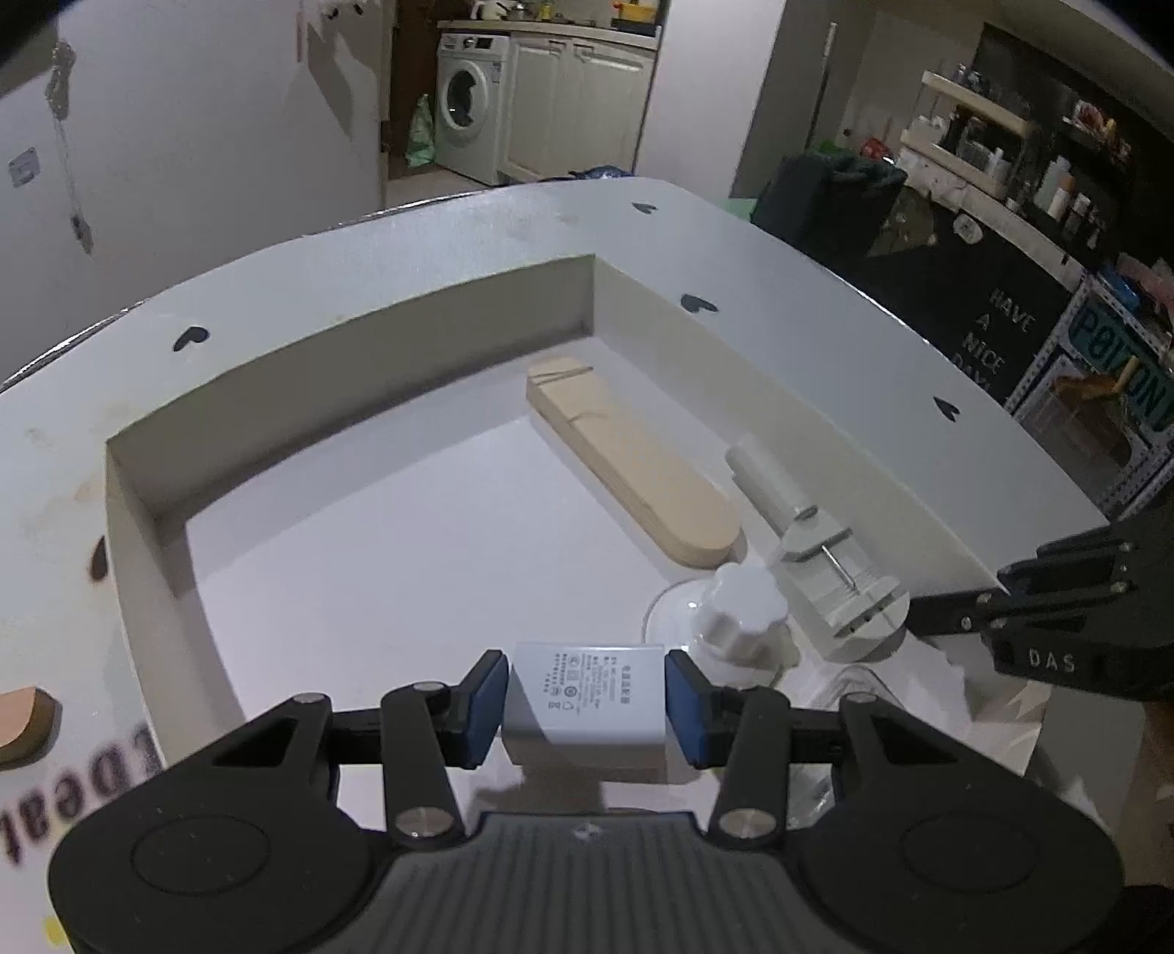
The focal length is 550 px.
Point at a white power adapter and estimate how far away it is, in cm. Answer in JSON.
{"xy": [588, 707], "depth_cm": 13.1}
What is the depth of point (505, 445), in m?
0.247
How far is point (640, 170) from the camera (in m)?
1.608
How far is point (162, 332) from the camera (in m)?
0.275
